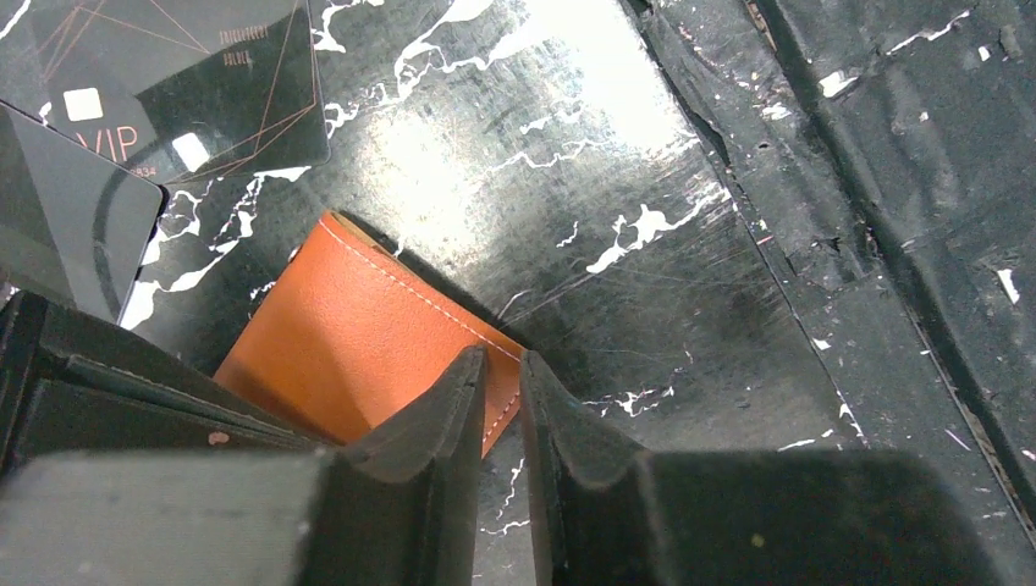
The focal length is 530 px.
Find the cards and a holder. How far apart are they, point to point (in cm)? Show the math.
Cards: at (183, 86), depth ≈ 15.6 cm
Holder: at (348, 342), depth ≈ 14.9 cm
Offset in the image plane ≈ 9.2 cm
Depth offset = 15.6 − 14.9 = 0.7 cm
Total distance = √(offset in the image plane² + depth offset²) = √(9.2² + 0.7²) = 9.2 cm
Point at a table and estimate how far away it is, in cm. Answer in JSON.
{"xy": [635, 147], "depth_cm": 14.8}
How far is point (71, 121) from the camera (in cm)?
16.1
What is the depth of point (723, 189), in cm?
14.8
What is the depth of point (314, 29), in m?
0.150
